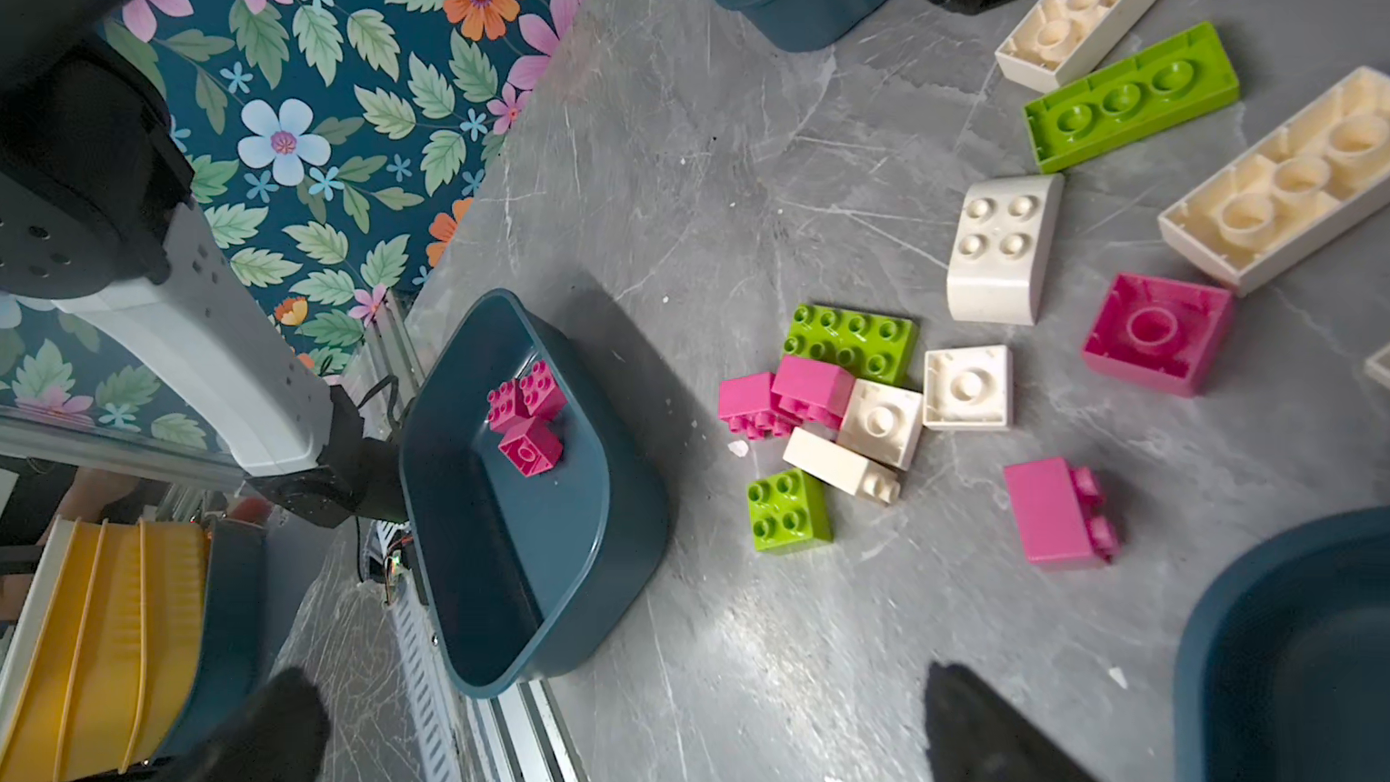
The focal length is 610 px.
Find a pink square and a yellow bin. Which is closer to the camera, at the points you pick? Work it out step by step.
Pink square: pixel (1161, 326), depth ≈ 21.6 cm
Yellow bin: pixel (118, 645), depth ≈ 63.5 cm
Depths: 21.6 < 63.5
Closer: pink square
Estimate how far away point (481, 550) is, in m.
0.449
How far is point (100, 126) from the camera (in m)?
0.251
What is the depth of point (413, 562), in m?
0.528
